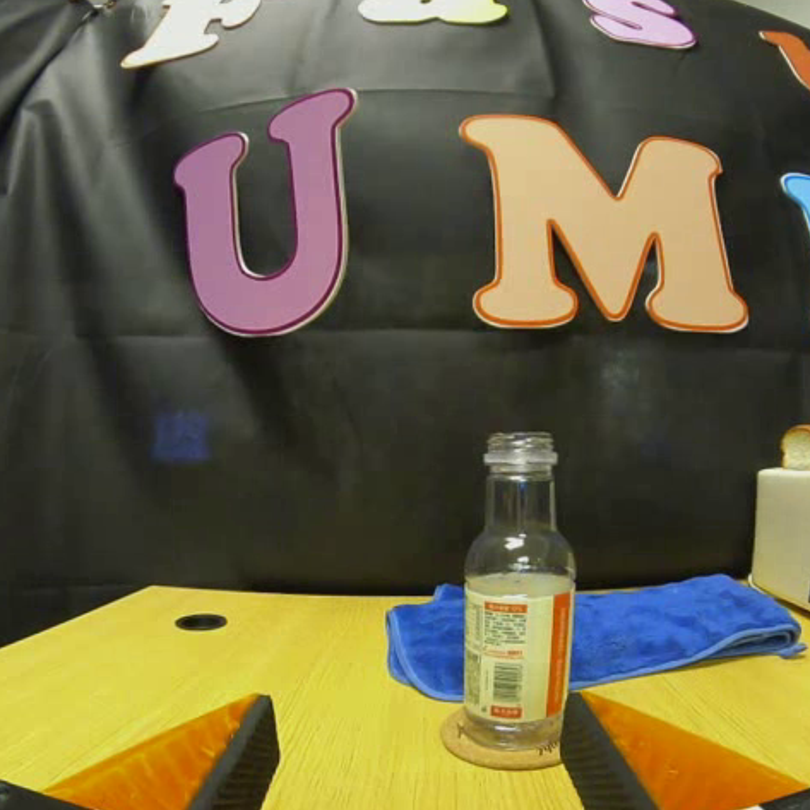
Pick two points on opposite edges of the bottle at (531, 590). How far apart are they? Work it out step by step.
Actual size ≈ 5.4 cm
Endpoints: (464, 590), (572, 591)
Apparent size = √((572 - 464)² + (591 - 590)²) = 108 px
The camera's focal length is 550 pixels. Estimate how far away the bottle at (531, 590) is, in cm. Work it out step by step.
Depth = focal length · actual size / apparent size = 550 · 5.4 / 108 = 27.5 cm
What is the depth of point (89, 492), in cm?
58.4
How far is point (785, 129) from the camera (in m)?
0.522
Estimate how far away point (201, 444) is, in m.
0.588
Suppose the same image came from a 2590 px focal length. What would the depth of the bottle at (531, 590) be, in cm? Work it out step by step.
Depth = focal length · actual size / apparent size = 2590 · 5.4 / 108 = 129.5 cm
